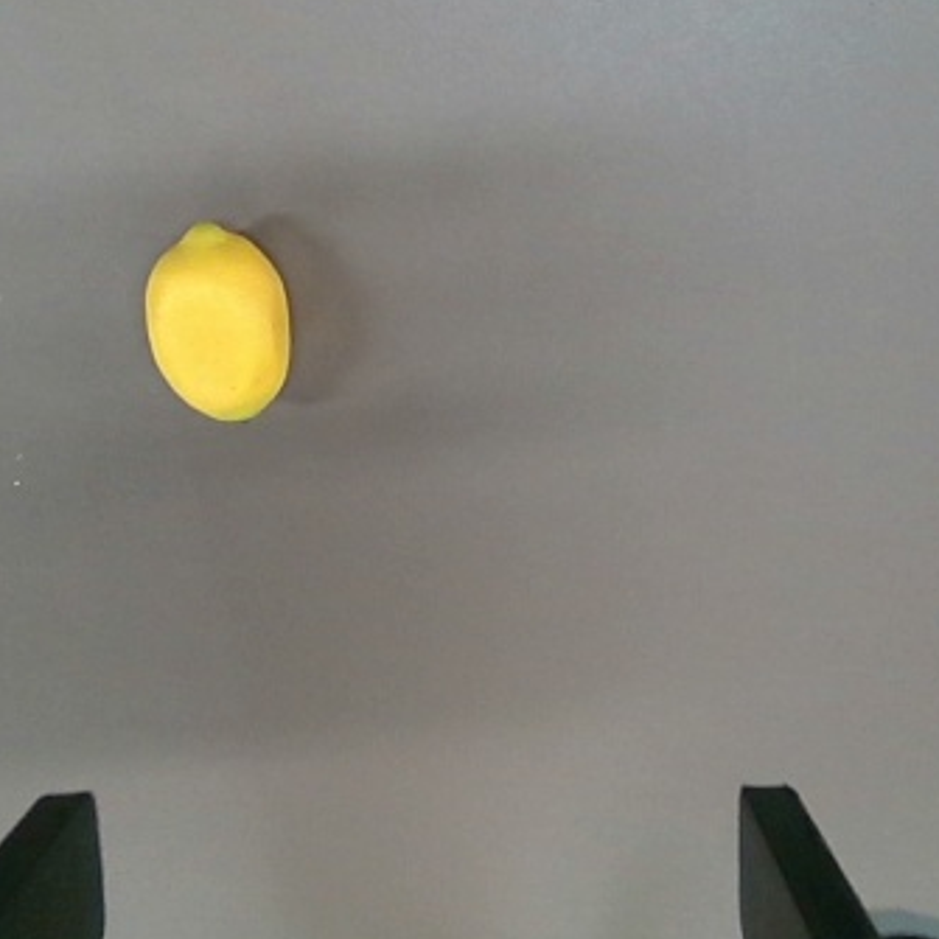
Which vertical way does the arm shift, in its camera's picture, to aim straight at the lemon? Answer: up
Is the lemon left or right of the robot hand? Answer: left
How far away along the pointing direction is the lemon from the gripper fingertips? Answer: 32.5 cm
